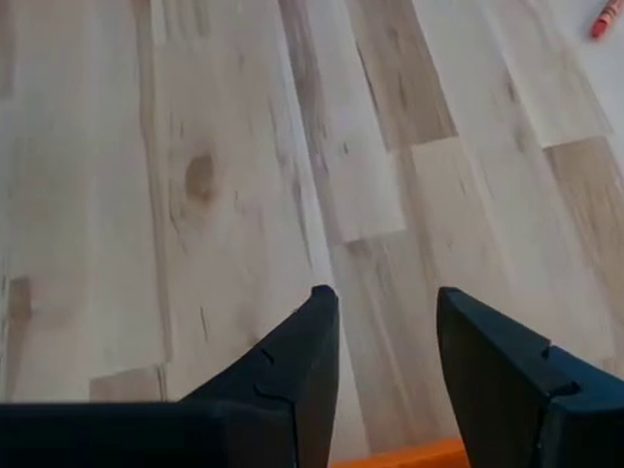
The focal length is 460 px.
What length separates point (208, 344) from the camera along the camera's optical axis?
24.0 cm

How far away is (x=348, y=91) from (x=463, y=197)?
3.83 inches

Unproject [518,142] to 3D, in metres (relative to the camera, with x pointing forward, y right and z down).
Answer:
(0.255, 0.120, -0.053)

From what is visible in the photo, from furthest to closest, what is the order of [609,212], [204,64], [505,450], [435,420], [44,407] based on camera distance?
[204,64]
[609,212]
[435,420]
[505,450]
[44,407]

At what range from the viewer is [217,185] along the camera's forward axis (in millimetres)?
271

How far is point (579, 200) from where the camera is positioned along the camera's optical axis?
0.239m

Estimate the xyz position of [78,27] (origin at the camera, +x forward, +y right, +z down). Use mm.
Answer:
(326, -160, -143)

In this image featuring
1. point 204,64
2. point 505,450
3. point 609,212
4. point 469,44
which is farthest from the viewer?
point 204,64

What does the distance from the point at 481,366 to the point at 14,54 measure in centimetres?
36.8

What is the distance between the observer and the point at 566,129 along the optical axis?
254 mm

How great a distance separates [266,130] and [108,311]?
0.440 feet

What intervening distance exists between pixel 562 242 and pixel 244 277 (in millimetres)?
171

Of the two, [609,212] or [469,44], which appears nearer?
[609,212]

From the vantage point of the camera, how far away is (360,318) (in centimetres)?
23.4

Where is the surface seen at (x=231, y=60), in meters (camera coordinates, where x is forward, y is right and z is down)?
(0.301, -0.052, -0.113)

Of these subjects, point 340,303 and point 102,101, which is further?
point 102,101

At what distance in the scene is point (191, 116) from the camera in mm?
290

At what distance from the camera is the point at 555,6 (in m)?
0.284

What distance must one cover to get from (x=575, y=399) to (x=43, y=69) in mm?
361

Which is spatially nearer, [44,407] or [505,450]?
[44,407]

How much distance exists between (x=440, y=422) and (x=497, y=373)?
16.0 centimetres

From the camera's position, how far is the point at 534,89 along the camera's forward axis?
0.265 metres

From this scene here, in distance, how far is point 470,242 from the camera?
0.785ft
